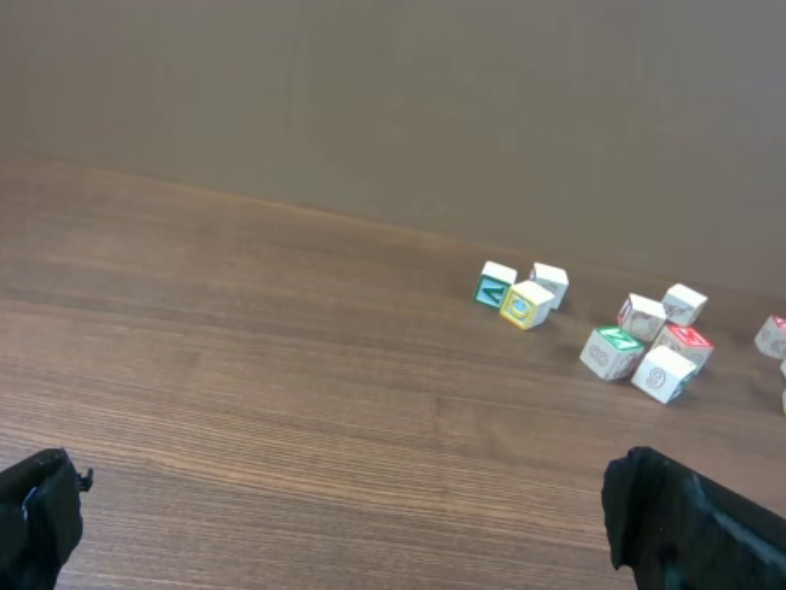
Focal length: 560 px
Are the gripper fingertips closer than 74 cm to the ball-marked cube at (528, 302)?
Answer:
yes
Does the end effector have to travel left to line up with the football-marked cube at (612, 349)?
Answer:
no
How far am I from the baseball-marked cube at (662, 376), measured at the fingertips in cm?
Answer:
approx. 41.4 cm
Still short of the football-marked cube at (612, 349) after the jaws advance 50 cm straight ahead?
Answer:
no
